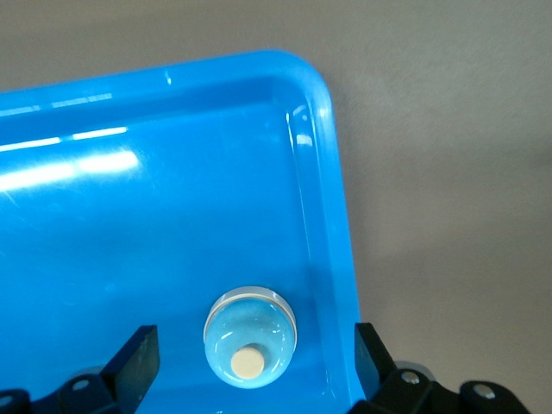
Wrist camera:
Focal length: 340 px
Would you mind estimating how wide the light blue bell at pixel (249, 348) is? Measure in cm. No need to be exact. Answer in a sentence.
A grasp on the light blue bell at pixel (249, 348) requires a jaw opening of about 6 centimetres.

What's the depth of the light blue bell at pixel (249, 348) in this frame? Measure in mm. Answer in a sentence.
The light blue bell at pixel (249, 348) appears at a camera distance of 201 millimetres.

